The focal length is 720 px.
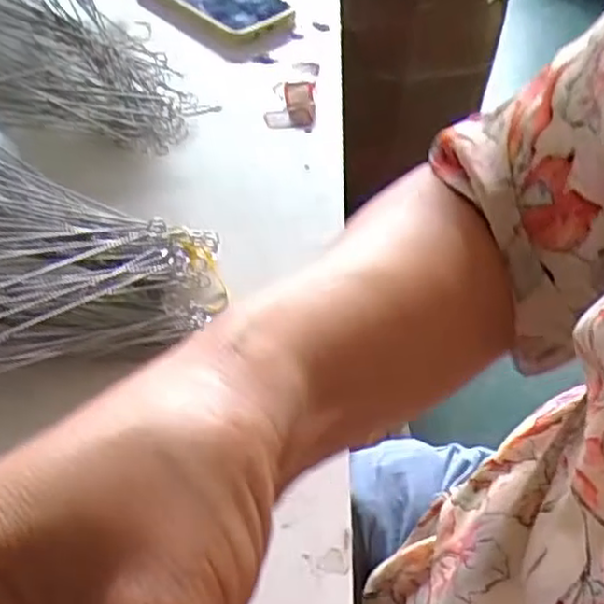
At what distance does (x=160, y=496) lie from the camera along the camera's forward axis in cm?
12.0

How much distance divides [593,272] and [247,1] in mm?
492

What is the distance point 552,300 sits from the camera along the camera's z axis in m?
0.270

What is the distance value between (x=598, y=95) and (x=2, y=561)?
217 mm

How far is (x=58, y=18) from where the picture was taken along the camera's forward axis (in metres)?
0.563

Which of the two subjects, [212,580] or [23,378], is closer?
[212,580]

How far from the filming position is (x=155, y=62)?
1.839ft

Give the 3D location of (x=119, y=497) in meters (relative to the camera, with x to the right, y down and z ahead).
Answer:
(-0.031, 0.034, 0.119)

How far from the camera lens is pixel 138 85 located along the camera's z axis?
56.1 cm

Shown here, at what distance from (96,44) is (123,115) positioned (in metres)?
0.075

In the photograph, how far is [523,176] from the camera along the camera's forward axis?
0.892 ft

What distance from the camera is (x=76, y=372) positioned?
388 mm

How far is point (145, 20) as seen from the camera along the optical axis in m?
0.660

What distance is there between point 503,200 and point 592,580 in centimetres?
14.4

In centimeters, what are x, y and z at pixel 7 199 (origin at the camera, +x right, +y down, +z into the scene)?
(-16.7, -5.5, 42.4)

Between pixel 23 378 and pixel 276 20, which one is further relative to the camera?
pixel 276 20

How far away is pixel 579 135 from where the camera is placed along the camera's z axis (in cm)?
24.2

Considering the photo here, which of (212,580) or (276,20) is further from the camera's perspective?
(276,20)

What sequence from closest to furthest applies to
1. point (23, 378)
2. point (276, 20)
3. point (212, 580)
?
point (212, 580)
point (23, 378)
point (276, 20)

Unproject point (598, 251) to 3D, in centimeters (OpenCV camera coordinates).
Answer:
(10.1, -1.6, 24.8)

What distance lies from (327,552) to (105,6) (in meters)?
0.506

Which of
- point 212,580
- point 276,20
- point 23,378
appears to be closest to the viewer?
point 212,580

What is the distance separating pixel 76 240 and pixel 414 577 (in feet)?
0.870
